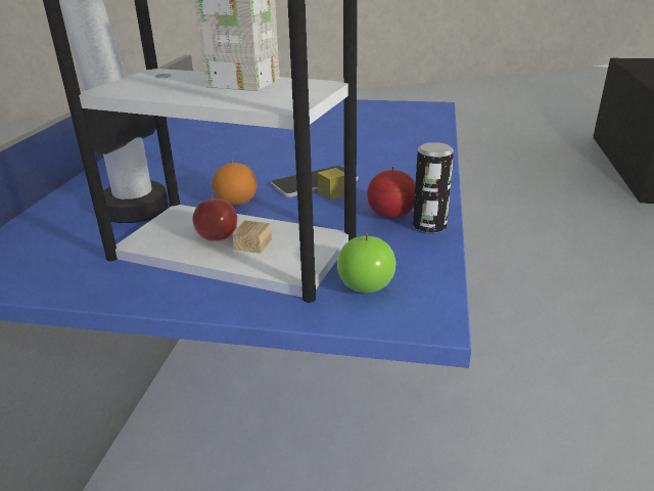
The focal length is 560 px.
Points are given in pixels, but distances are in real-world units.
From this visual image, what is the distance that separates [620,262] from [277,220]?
158.3cm

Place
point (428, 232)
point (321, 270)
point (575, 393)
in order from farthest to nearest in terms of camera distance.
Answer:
point (575, 393), point (428, 232), point (321, 270)

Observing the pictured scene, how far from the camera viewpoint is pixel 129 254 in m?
0.821

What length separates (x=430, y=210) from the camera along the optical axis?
2.818 ft

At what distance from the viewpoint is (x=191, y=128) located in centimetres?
138.7

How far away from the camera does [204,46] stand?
71.2cm

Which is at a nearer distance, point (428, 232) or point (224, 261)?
point (224, 261)

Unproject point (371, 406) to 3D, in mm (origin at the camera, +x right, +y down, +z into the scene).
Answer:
(113, 407, 1426)

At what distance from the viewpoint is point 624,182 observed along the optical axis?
262.3cm

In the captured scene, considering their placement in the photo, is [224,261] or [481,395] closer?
[224,261]

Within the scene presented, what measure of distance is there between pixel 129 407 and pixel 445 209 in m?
0.981

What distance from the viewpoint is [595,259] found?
2.029 metres

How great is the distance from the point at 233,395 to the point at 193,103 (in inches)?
38.61

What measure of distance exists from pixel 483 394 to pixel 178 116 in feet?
3.651

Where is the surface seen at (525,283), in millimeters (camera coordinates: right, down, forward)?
(670, 129, 1900)

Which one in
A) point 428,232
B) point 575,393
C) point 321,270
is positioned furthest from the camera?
point 575,393

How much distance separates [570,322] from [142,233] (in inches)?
53.10

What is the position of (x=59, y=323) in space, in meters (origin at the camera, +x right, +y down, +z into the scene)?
(-0.350, 0.102, 0.738)

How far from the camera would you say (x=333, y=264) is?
2.653 ft

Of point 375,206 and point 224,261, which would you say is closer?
point 224,261

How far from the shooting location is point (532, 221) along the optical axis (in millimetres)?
2298

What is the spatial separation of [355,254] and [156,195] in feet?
1.353

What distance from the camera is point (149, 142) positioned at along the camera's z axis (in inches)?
51.13
